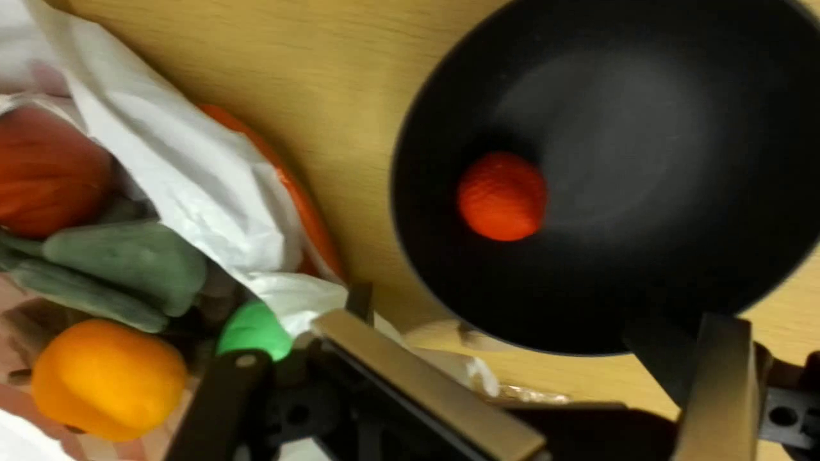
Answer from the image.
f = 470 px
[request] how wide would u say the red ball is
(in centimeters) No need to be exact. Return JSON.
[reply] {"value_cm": 4}
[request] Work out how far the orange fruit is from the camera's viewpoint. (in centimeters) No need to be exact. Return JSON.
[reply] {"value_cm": 24}
